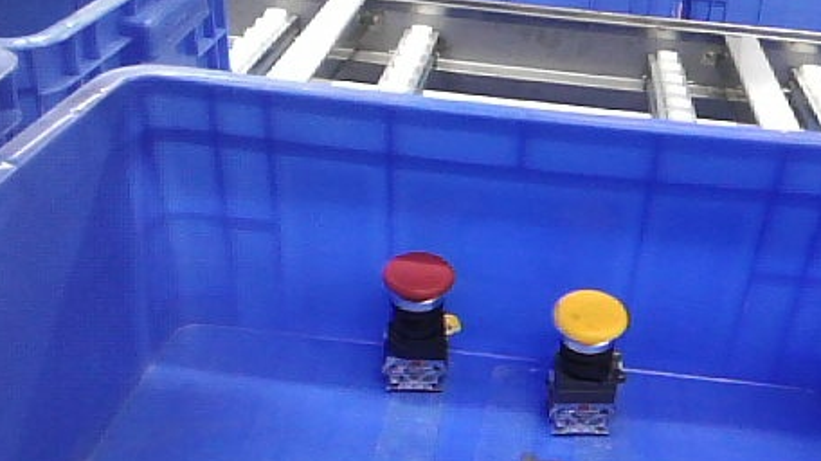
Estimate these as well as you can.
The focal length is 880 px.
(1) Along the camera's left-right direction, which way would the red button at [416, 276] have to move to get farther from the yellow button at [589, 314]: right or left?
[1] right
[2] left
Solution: [2]
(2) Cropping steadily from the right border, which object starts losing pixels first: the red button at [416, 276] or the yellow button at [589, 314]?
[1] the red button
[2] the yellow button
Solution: [2]
